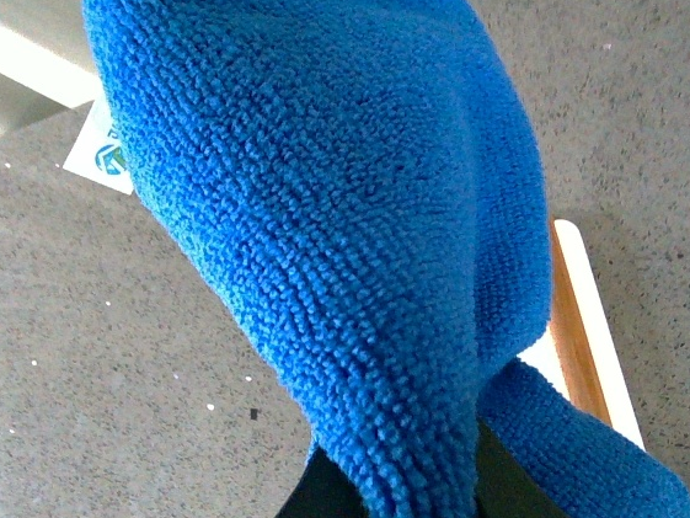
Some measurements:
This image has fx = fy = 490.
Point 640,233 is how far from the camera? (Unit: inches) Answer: 10.7 in
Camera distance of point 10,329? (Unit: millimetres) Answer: 411 mm
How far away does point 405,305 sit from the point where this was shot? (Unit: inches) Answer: 2.6 in
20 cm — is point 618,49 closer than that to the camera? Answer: no
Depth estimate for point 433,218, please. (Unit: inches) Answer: 3.0 in
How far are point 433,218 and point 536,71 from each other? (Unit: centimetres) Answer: 27.9 cm
